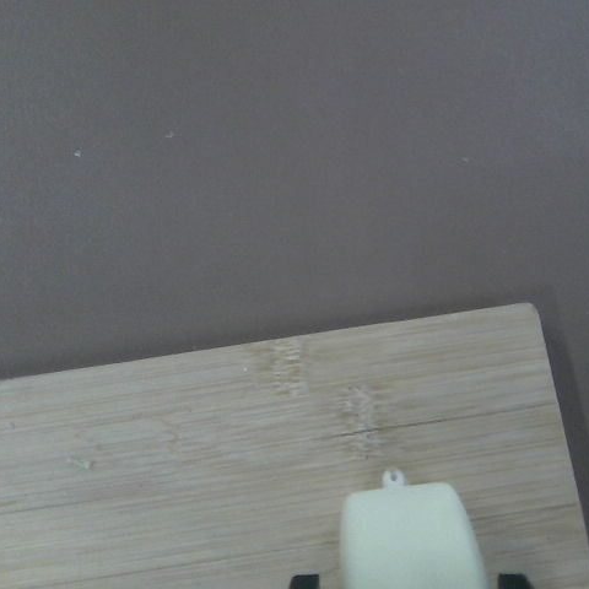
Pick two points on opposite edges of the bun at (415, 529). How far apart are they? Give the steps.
Physical size ≈ 3.5 cm
Endpoints: (340, 529), (473, 529)
Apparent size = 473 - 340 = 133 px
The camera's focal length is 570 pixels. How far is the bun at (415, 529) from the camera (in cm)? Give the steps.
Depth = focal length · physical size / apparent size = 570 · 3.5 / 133 = 15.0 cm
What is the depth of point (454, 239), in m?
0.213
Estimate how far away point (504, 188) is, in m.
0.218
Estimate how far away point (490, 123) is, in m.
0.224
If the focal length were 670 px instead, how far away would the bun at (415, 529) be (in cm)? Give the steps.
Depth = focal length · physical size / apparent size = 670 · 3.5 / 133 = 17.6 cm
